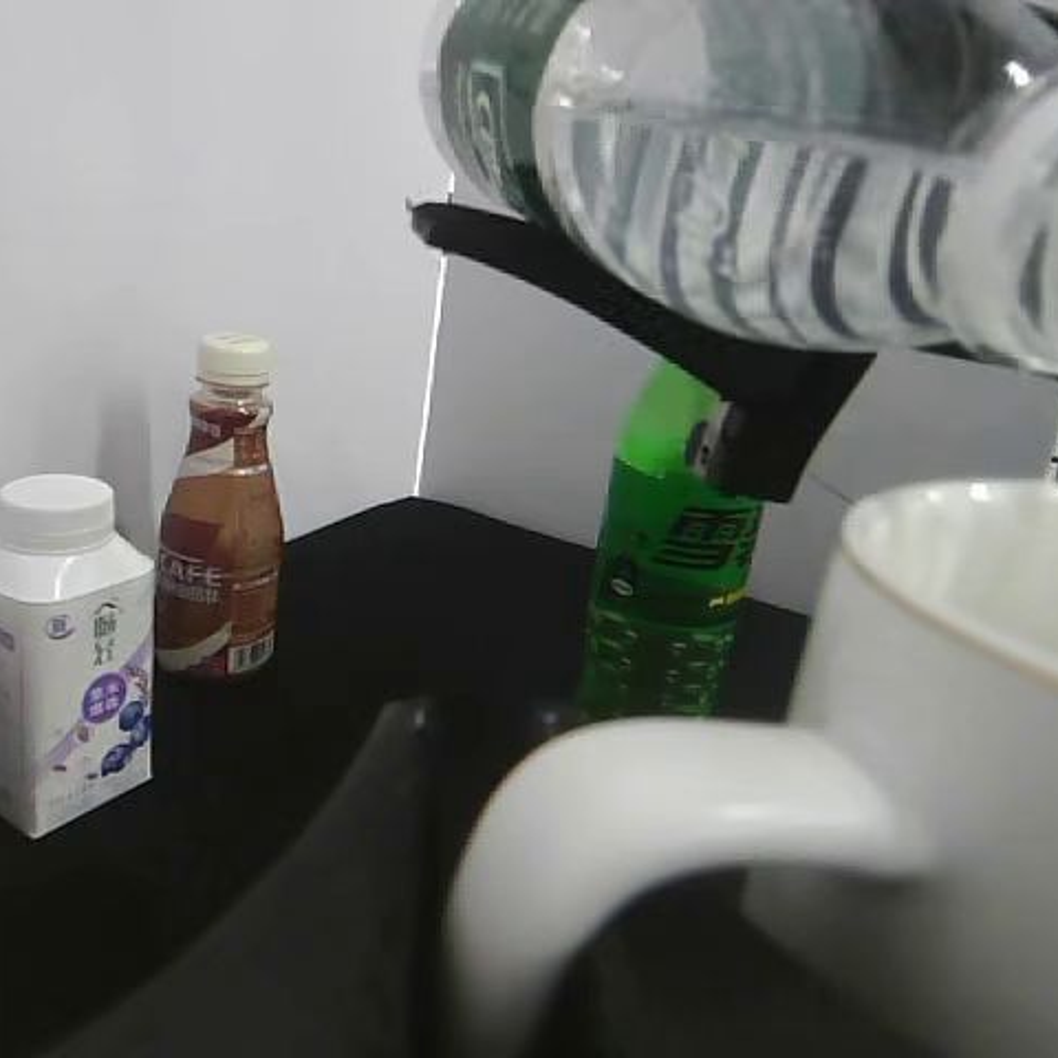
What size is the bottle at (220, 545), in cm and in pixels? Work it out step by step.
Real size: about 16.2 cm
Edges: (215, 678), (229, 336)
Size in the image = sqrt((229 - 215)^2 + (678 - 336)^2) = 342 px
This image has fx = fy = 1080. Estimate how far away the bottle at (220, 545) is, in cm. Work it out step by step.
Depth = focal length * real size / size in the image = 1080 * 16.2 / 342 = 51.2 cm
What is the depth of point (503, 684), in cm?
56.9
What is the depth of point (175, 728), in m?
0.484
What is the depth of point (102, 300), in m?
0.525
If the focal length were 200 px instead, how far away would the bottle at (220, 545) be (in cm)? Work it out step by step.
Depth = focal length * real size / size in the image = 200 * 16.2 / 342 = 9.5 cm
